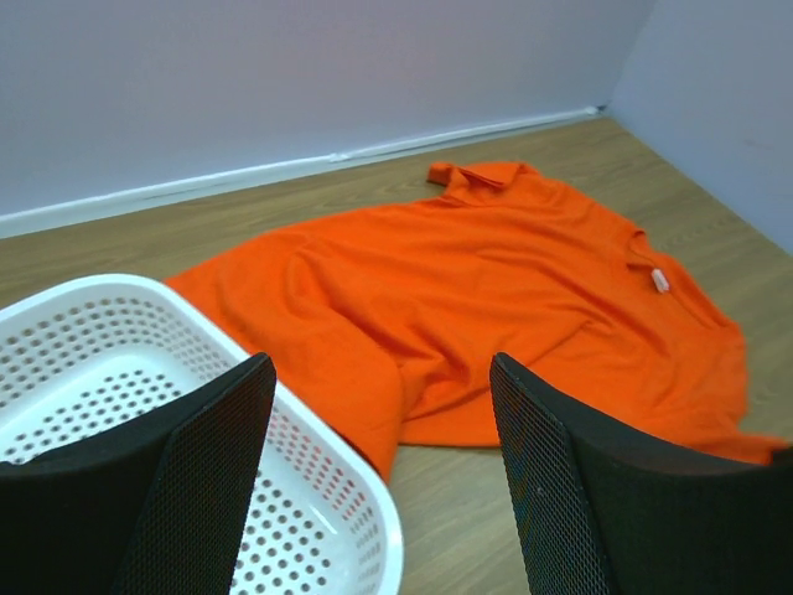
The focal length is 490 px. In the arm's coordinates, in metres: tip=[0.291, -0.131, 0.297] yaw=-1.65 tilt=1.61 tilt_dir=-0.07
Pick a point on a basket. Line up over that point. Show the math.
Basket: pixel (103, 347)
Spot straight below the gripper: (346, 573)
Offset right in the image ≈ -0.231 m
Offset up in the image ≈ 0.169 m
Image right, in the arm's axes = (cos(yaw), sin(yaw)) = (cos(-1.65), sin(-1.65)) = (-0.079, -0.997)
Image up, in the arm's axes = (-sin(yaw), cos(yaw)) = (0.997, -0.079)
Move = offset right * image right + offset up * image up = -0.231 * (-0.079, -0.997) + 0.169 * (0.997, -0.079) = (0.187, 0.217) m
Goal = tip + move = (0.291, -0.131) + (0.187, 0.217) = (0.478, 0.086) m
Length of the move = sqrt(0.187^2 + 0.217^2) = 0.286 m
Lined up before moving (within 0.02 m)? 0.286 >= 0.02, so no
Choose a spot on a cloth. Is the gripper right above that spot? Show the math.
Cloth: pixel (381, 309)
Spot straight below the gripper: (346, 573)
Offset right in the image ≈ 0.017 m
Offset up in the image ≈ 0.247 m
Image right, in the arm's axes = (cos(yaw), sin(yaw)) = (cos(-1.65), sin(-1.65)) = (-0.079, -0.997)
Image up, in the arm's axes = (-sin(yaw), cos(yaw)) = (0.997, -0.079)
Move = offset right * image right + offset up * image up = 0.017 * (-0.079, -0.997) + 0.247 * (0.997, -0.079) = (0.245, -0.036) m
Goal = tip + move = (0.291, -0.131) + (0.245, -0.036) = (0.536, -0.167) m
Length of the move = sqrt(0.245^2 + (-0.036)^2) = 0.248 m
Lined up (within 0.02 m)? 0.248 >= 0.02, so no
